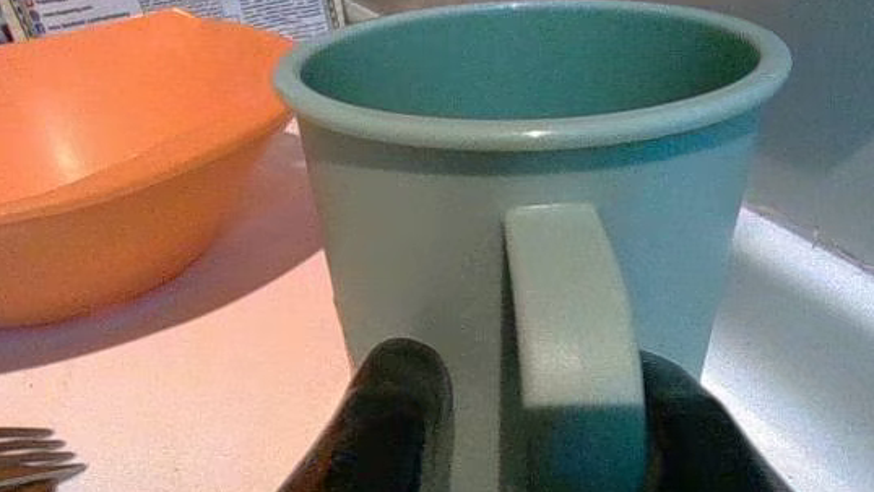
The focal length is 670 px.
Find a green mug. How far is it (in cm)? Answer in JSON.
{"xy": [528, 166], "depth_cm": 8.3}
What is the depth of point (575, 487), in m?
0.069
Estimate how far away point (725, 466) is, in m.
0.063
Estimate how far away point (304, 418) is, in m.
0.160
